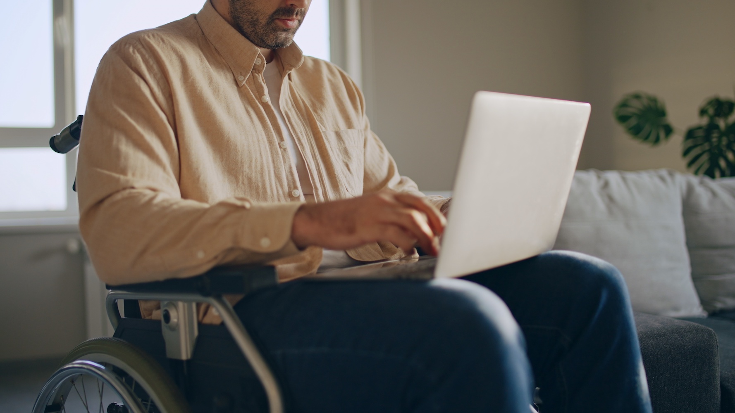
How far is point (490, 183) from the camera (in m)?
0.71
